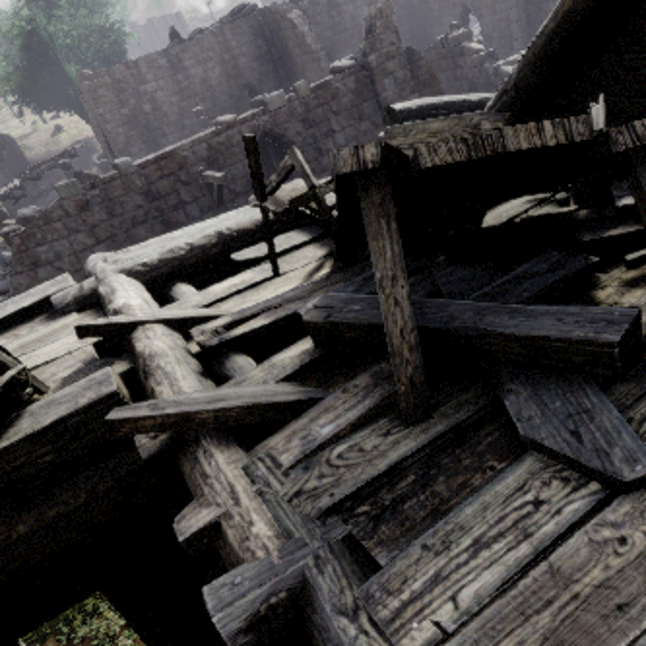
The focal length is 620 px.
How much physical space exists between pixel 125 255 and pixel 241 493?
14.1ft

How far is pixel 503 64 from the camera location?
2273 centimetres

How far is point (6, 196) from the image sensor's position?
31866 mm

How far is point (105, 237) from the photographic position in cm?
1775

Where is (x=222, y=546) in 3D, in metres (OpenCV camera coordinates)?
(-0.43, 0.97, 2.69)

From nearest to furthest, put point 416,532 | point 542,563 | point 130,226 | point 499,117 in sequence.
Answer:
point 542,563, point 416,532, point 499,117, point 130,226

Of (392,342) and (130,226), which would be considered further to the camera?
(130,226)

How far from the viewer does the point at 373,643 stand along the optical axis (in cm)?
188

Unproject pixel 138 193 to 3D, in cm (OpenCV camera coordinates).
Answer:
(-463, -323, 1786)

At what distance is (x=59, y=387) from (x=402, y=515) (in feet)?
10.4

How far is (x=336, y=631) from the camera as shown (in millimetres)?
1994

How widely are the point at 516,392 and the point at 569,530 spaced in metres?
0.73

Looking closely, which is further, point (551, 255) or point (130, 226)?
point (130, 226)

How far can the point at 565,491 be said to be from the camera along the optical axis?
201cm

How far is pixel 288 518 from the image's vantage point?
2.52 meters

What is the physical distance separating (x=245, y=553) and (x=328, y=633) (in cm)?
56

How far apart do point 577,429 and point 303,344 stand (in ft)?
6.65

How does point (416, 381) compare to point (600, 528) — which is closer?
point (600, 528)

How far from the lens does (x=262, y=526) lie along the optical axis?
2531mm

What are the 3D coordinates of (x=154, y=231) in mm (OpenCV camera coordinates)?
(-4380, -2310, 18247)

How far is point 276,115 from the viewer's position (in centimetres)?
1895

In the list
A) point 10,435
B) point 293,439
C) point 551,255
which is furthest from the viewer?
point 10,435

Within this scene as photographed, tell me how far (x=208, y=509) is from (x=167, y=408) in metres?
0.65
